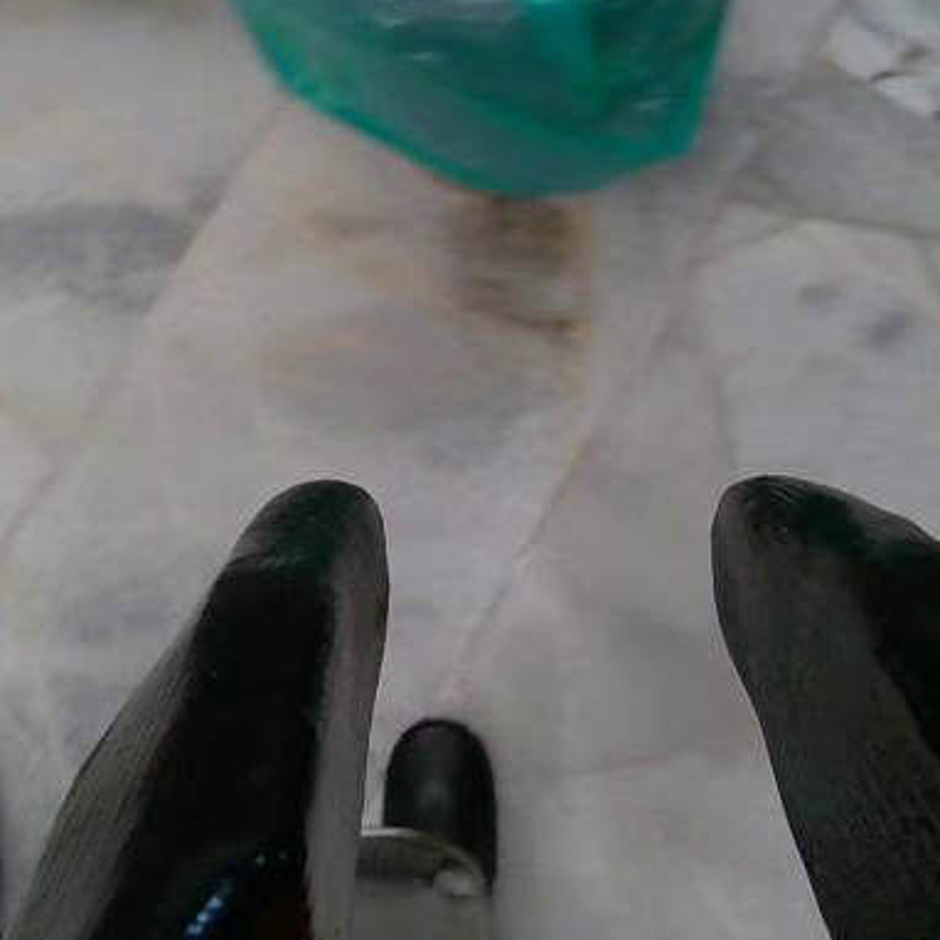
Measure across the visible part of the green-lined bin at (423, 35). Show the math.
Actual size ≈ 23.3 cm
Opposite edges: (252, 35), (719, 35)
Size in the image = 719 − 252 = 467 px
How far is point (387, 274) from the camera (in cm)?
70.0
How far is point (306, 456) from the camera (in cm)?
68.2
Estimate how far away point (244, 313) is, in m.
0.704
